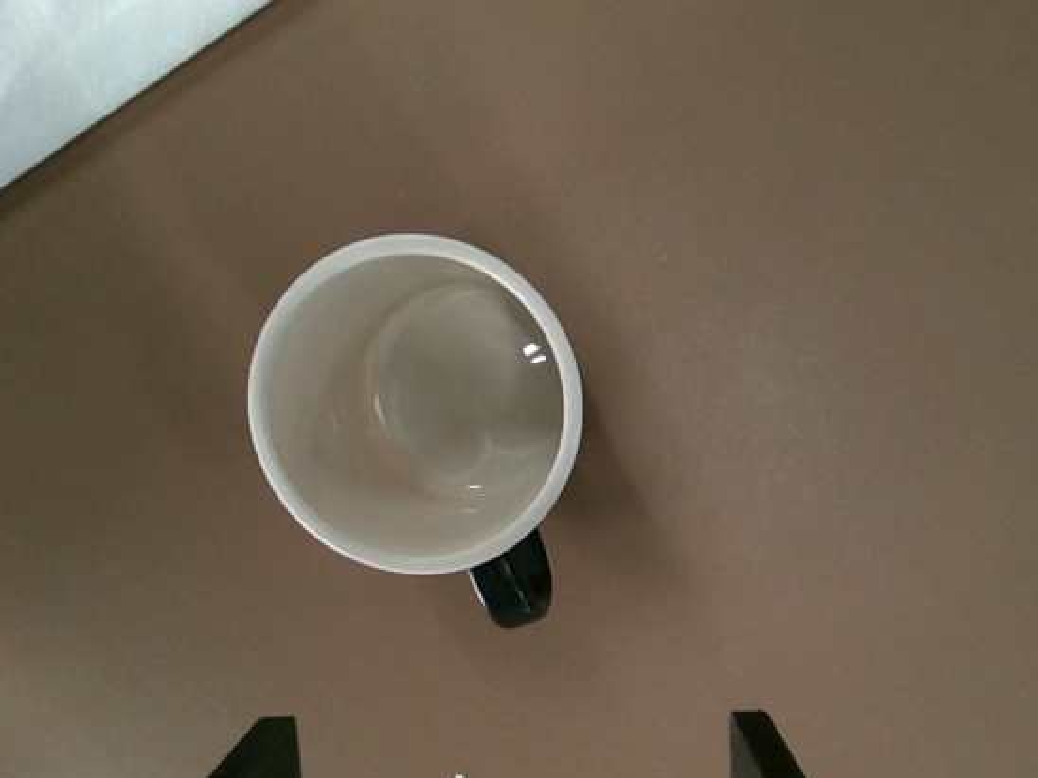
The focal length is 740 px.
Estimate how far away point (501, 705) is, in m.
0.306
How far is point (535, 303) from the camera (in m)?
0.228
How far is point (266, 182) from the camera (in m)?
0.285
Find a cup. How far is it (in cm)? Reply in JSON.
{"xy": [415, 387], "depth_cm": 29.2}
